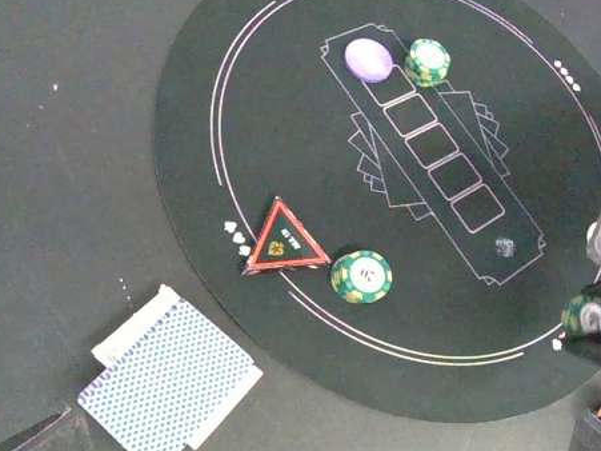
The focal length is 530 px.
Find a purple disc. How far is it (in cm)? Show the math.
Pixel: (368, 56)
Endpoints: (345, 60), (392, 60)
Span in the image = 392 − 345 = 47 px
Real span ≈ 4.6 cm
Distance from the camera = focal length × real span ÷ span in the image = 530 × 4.6 ÷ 47 = 51.9 cm
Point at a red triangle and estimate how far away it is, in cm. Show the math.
Pixel: (285, 246)
Endpoints: (260, 235), (328, 265)
Span in the image = √((328 − 260)² + (265 − 235)²) = 74 px
Real span ≈ 5.7 cm
Distance from the camera = focal length × real span ÷ span in the image = 530 × 5.7 ÷ 74 = 40.8 cm
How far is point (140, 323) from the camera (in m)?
0.35
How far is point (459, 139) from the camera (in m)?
0.49
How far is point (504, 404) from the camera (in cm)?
41.4
